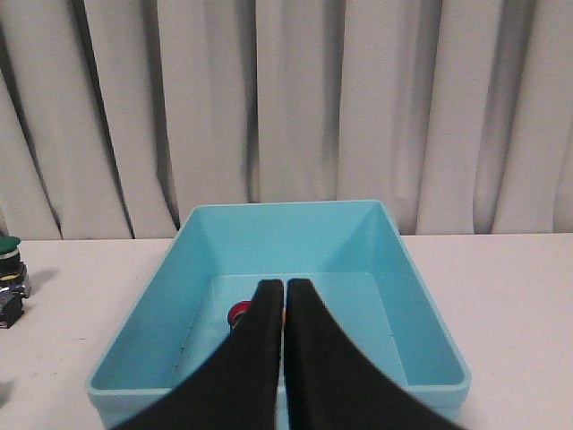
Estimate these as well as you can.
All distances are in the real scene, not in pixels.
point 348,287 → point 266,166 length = 210 mm
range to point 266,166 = 633 mm
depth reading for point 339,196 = 653 mm
